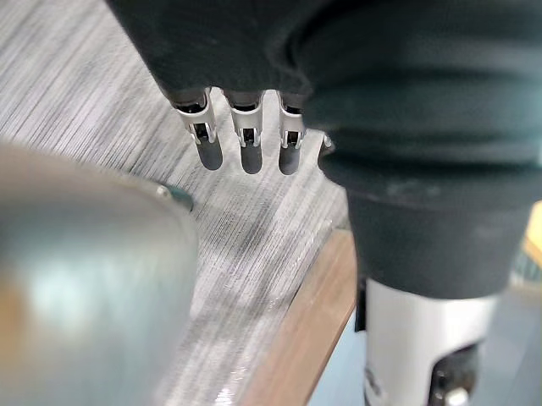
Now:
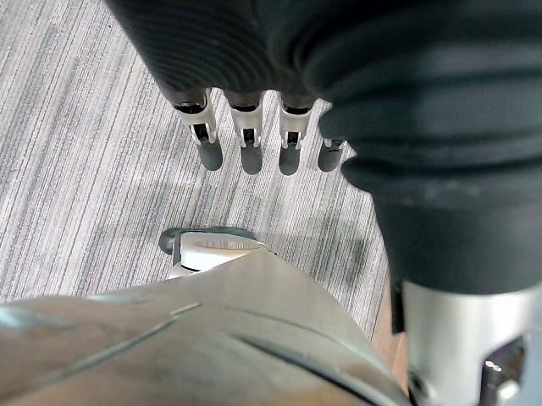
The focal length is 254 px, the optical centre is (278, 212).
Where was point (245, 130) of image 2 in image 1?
on the gripper
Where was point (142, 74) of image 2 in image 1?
hidden
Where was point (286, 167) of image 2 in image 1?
on the gripper
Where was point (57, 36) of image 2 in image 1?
out of view
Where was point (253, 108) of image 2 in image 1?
on the gripper
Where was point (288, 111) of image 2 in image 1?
on the gripper
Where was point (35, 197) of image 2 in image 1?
out of view
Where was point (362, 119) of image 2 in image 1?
on the gripper
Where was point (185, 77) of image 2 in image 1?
on the gripper
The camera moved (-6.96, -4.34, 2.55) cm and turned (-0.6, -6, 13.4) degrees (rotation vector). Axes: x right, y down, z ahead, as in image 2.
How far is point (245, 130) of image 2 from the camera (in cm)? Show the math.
In image 1: it moves with the camera, so can't triangulate
Estimated depth: about 16.2 cm
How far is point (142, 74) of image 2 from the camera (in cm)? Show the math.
In image 1: hidden, so can't triangulate
Estimated depth: about 51.4 cm
